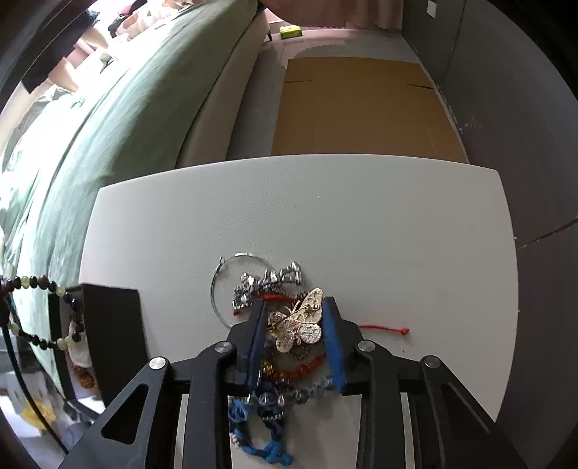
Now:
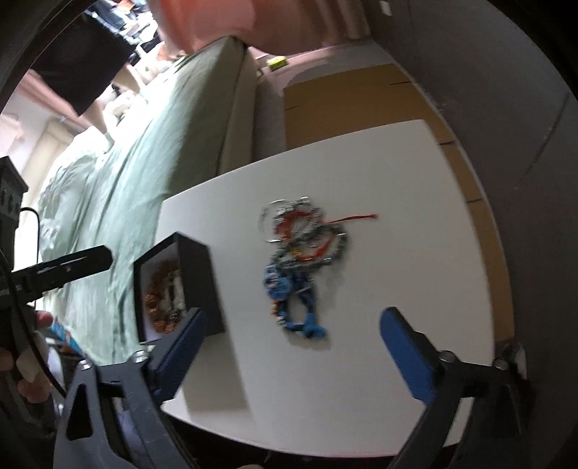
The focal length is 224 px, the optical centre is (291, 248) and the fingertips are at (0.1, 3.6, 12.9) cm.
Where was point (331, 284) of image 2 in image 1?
[313, 414]
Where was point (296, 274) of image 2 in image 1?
[262, 402]
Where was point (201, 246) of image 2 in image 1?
[127, 292]
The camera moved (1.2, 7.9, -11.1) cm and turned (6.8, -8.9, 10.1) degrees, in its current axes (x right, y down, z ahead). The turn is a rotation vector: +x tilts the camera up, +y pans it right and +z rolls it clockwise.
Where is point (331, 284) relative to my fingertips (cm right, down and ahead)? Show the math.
Match in image 1: (313, 414)
Lens distortion: too large to triangulate
Depth by eye ≈ 20.5 cm
Right of the camera = (x − centre x) × depth ÷ focal length = (331 − 291) × 20.5 ÷ 224 = 3.7 cm
Down from the camera = (y − centre y) × depth ÷ focal length = (284 − 248) × 20.5 ÷ 224 = 3.3 cm
Offset = (right, down, depth) − fingertips = (3.7, 3.3, 20.5) − (0.1, 3.6, 12.9) = (3.6, -0.3, 7.6) cm
Between the fingers? no
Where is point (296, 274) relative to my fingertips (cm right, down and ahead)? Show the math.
Match in image 1: (262, 402)
Lens distortion: too large to triangulate
Depth by eye ≈ 20.9 cm
Right of the camera = (x − centre x) × depth ÷ focal length = (296 − 291) × 20.9 ÷ 224 = 0.5 cm
Down from the camera = (y − centre y) × depth ÷ focal length = (274 − 248) × 20.9 ÷ 224 = 2.4 cm
Offset = (right, down, depth) − fingertips = (0.5, 2.4, 20.9) − (0.1, 3.6, 12.9) = (0.4, -1.2, 8.0) cm
Between the fingers? no
